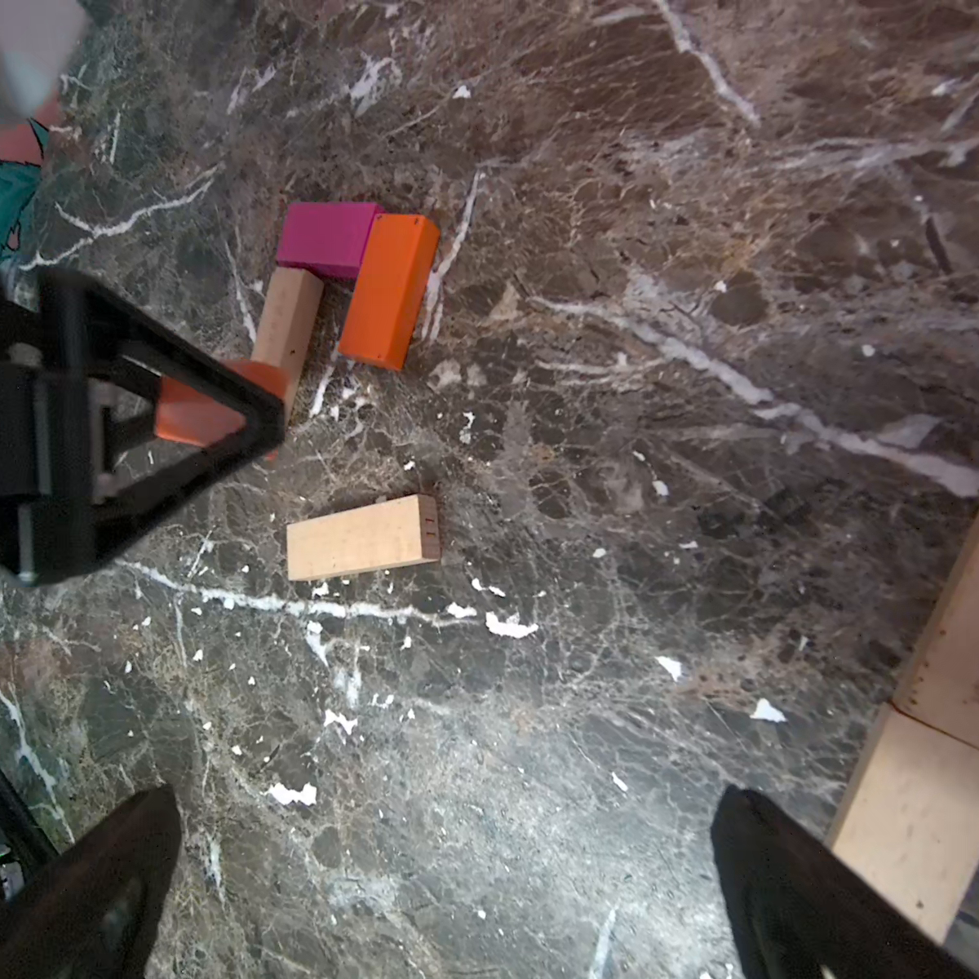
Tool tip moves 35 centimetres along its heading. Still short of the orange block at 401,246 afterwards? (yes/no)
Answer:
no
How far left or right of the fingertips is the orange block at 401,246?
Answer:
Looks like 1.9 centimetres to the left.
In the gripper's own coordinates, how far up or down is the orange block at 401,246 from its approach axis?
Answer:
The up/down offset of the orange block at 401,246 from the tool axis, in gripper coordinates, is 7.4 centimetres up.
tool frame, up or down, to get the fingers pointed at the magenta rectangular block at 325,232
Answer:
The gripper should go up.
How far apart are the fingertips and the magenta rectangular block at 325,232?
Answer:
That's about 24.8 centimetres.
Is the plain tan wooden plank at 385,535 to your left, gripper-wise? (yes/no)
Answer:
yes
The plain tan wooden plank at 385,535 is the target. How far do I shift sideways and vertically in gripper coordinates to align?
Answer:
Shift 2.4 centimetres to the left and 2.5 centimetres down.
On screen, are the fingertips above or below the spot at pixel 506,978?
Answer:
The fingertips appear above the spot at pixel 506,978 in the photo.
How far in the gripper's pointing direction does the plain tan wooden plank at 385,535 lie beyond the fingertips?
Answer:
13.5 centimetres or so.
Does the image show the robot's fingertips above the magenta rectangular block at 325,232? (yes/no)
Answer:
No.
